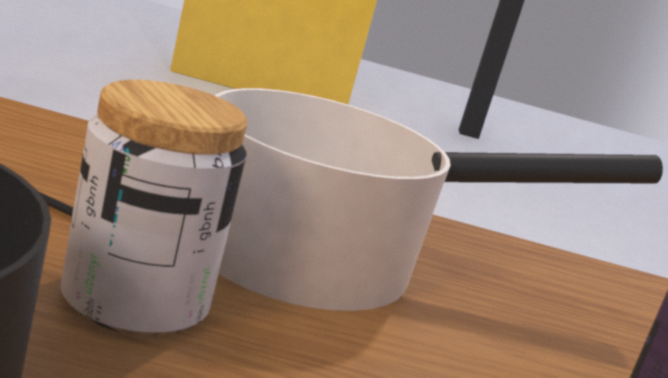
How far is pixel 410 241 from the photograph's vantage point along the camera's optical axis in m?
0.567

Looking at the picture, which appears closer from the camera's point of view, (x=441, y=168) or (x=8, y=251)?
(x=8, y=251)

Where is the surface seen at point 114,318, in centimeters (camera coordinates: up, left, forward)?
(-6.9, 11.6, 45.6)

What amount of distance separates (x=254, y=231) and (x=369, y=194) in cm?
7.6

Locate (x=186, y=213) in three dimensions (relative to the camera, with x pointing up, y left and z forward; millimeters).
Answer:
(-12, 76, 442)

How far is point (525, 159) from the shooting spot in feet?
2.037

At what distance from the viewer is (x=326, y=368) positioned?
0.486 meters

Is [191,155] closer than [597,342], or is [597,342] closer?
[191,155]

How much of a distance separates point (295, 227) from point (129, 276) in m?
0.119

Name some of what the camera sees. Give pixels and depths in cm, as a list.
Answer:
- pot (356, 216): 53.0 cm
- jar (153, 206): 43.5 cm

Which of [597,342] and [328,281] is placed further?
[597,342]

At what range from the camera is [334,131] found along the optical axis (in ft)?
2.227

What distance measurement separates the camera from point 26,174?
2.063 feet

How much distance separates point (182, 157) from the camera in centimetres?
43.2

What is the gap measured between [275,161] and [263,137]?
5.85 inches

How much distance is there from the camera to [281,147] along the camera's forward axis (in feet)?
2.222

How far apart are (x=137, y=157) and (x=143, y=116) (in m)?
0.020

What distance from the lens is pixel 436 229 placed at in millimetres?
744
